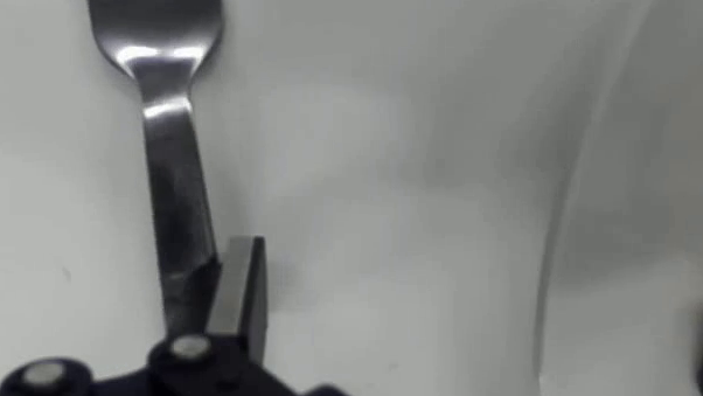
### Find the distance between the plate at (670, 198) and the camera. Answer in a sentence.
In this image, the depth of the plate at (670, 198) is roughly 0.158m.

### how far is it the plate at (670, 198) to the spot at (53, 223)
Answer in a sentence.
Taking depth into account, the plate at (670, 198) and the spot at (53, 223) are 0.122m apart.

### How far does the camera sit from the spot at (53, 223)? Tell me briefly.
The camera is separated from the spot at (53, 223) by 0.158m.

### Quick sanity check: the spot at (549, 297) more than 0.36m out from the camera? True or false?
false

### Find the distance between the spot at (157, 287) and the camera. Answer in a sentence.
The distance between the lens and the spot at (157, 287) is 0.161m.

### Let me know the depth of the spot at (153, 259). Answer in a sentence.
The photo places the spot at (153, 259) at a depth of 0.160m.

